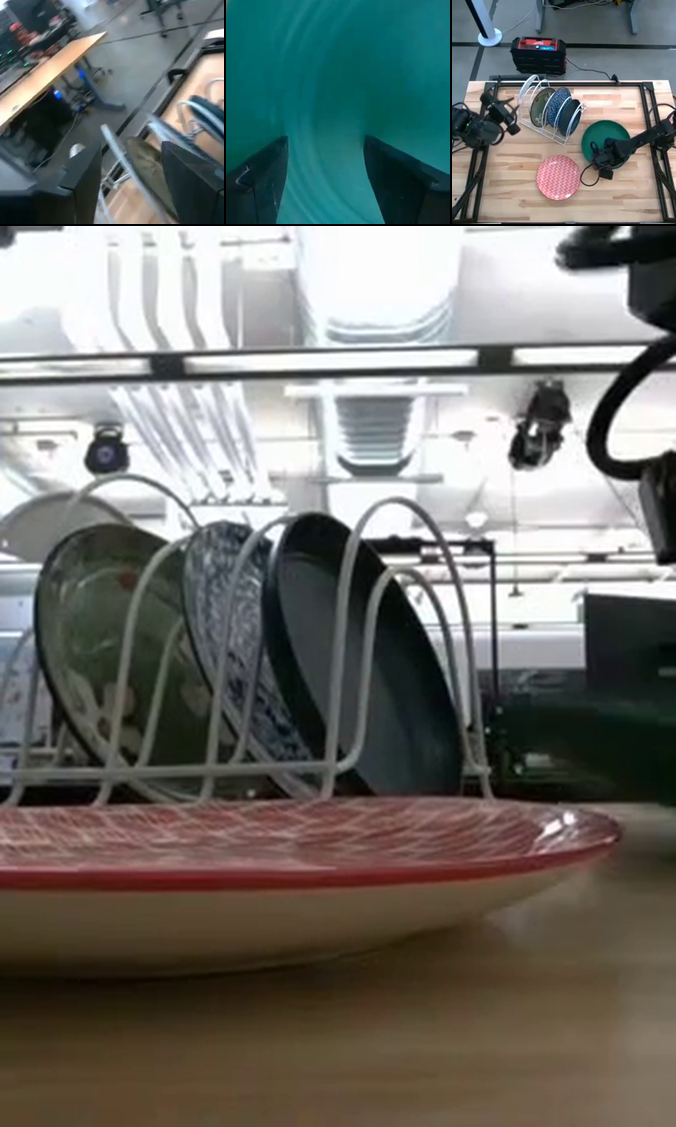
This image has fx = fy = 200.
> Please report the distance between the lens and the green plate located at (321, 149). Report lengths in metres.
Roughly 0.115 m
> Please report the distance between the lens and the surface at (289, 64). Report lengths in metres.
Roughly 0.104 m
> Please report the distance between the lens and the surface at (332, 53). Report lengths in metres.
Roughly 0.106 m
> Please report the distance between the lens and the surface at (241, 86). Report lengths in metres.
Roughly 0.104 m
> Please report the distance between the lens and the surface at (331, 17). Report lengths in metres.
Roughly 0.102 m
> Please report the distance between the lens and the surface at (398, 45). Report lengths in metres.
Roughly 0.109 m
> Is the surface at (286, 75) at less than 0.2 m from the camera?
Yes
